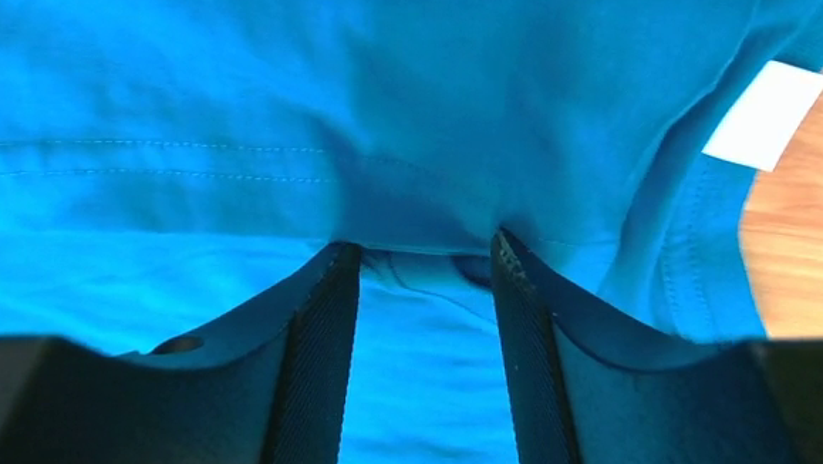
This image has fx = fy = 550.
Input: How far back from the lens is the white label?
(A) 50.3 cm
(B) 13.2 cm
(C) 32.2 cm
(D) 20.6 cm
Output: B
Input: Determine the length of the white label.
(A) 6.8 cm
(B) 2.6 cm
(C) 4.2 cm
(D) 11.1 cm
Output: B
